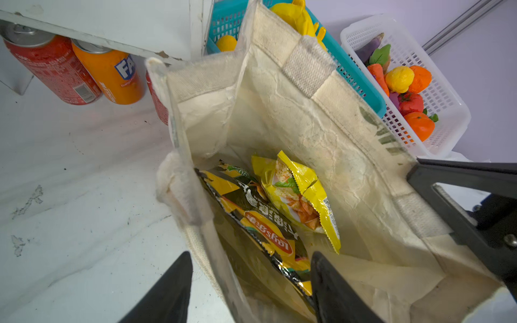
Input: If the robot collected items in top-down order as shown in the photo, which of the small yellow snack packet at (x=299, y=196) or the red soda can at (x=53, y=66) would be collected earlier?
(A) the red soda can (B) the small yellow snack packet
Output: A
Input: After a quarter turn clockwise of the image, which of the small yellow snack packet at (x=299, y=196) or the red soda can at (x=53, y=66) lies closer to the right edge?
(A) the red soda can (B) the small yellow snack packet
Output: A
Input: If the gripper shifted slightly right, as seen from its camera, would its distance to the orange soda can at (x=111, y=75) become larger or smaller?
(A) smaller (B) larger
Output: B
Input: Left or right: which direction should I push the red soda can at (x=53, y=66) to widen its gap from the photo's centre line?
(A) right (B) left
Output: B
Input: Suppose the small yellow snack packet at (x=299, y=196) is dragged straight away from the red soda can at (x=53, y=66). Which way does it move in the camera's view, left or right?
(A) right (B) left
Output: A
